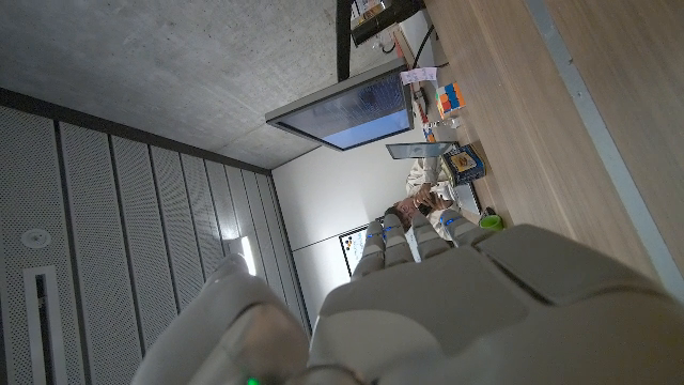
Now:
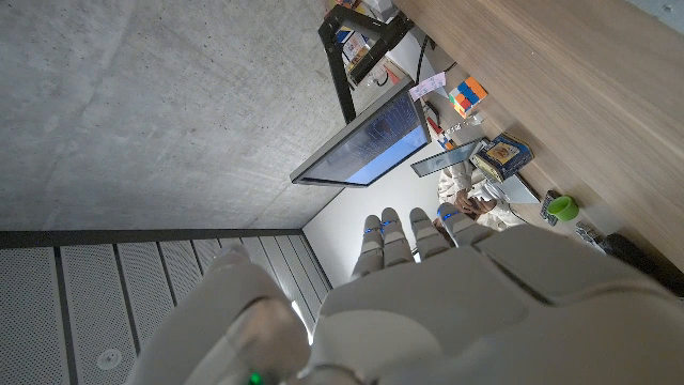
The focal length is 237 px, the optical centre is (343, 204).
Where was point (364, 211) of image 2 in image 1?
[336, 174]
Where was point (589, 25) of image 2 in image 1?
[537, 82]
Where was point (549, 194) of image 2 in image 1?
[487, 210]
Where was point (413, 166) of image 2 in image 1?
[389, 146]
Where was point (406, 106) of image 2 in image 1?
[395, 87]
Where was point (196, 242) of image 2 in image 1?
[154, 148]
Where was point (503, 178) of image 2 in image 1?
[456, 184]
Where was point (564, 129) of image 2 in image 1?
[505, 160]
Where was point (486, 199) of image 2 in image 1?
[445, 198]
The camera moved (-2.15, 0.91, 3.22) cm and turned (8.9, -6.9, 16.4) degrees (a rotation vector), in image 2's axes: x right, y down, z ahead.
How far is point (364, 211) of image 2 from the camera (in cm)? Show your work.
In image 1: (336, 174)
Lens distortion: small
Corrected for the turn = (336, 174) rotated by (-8.9, 6.9, -16.4) degrees = (361, 210)
Disparity in x = 361 - 364 = -3 px, too small to triangulate
Estimated depth ≈ 238.1 cm
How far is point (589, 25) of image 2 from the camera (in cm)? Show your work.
In image 1: (537, 82)
Lens distortion: small, but non-square pixels can throw off triangulation
Estimated depth ≈ 20.2 cm
